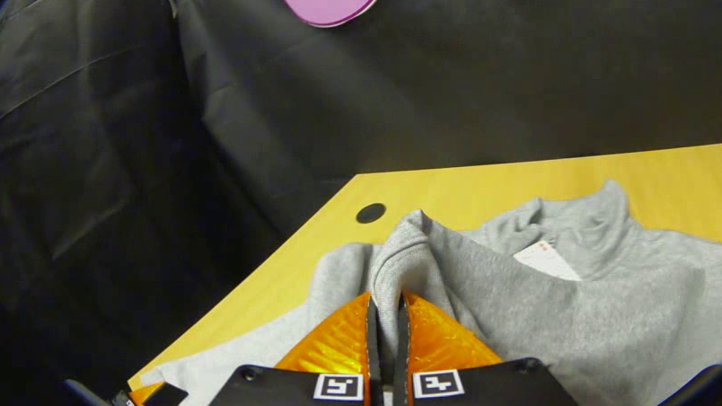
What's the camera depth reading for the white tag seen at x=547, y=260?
roughly 24.7 cm
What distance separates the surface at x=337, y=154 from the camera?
roughly 64.0 cm
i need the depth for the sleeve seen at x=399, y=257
roughly 13.9 cm
